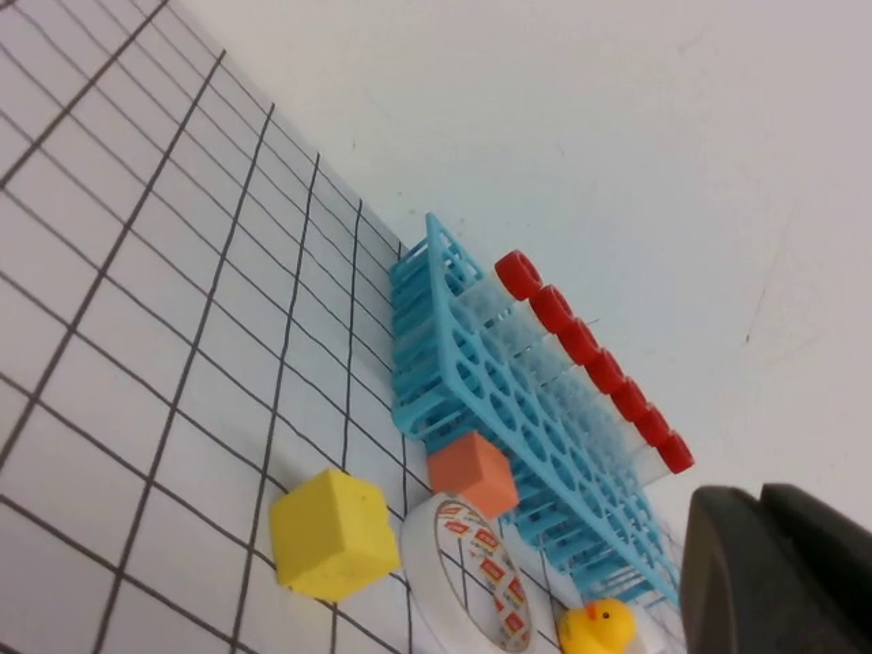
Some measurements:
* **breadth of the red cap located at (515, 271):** 0.03 m
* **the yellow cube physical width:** 0.04 m
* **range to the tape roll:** 0.44 m
